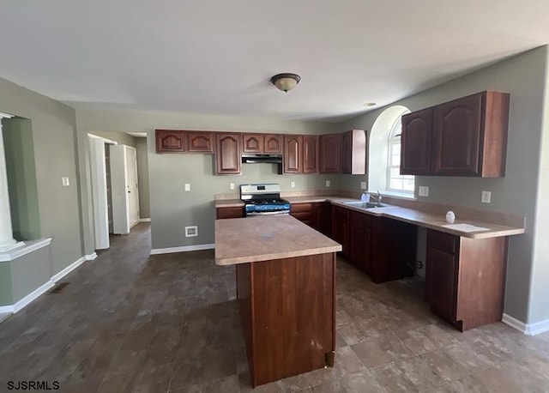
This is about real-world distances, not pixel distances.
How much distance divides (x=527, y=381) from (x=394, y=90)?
2.85m

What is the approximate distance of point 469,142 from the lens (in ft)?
7.14

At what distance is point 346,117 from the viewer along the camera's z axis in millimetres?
4539

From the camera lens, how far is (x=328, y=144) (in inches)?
177

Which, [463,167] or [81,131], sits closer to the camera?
[463,167]

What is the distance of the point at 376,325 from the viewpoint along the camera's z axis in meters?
2.25

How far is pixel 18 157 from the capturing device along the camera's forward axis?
115 inches

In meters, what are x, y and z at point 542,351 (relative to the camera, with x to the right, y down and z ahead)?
(2.06, 1.19, 1.91)

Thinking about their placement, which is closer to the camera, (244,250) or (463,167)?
(244,250)

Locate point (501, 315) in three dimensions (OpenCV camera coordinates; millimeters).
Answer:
(2094, 1097, 2285)

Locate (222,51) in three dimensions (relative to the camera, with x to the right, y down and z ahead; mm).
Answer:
(-417, -1167, 1987)

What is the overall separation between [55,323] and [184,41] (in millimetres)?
2763

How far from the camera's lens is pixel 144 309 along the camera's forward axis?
2.55m

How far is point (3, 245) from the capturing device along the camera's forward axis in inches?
103

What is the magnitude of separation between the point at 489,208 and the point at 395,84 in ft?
5.25

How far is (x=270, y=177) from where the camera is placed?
467 centimetres

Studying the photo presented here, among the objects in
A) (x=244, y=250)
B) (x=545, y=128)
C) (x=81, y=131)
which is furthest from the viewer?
(x=81, y=131)

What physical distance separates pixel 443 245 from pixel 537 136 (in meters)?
1.13

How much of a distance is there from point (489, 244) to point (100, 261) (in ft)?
16.5

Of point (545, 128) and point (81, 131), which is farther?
point (81, 131)

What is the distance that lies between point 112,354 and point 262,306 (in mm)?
1328

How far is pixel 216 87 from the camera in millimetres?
2844

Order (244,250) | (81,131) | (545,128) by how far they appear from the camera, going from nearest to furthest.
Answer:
(244,250), (545,128), (81,131)
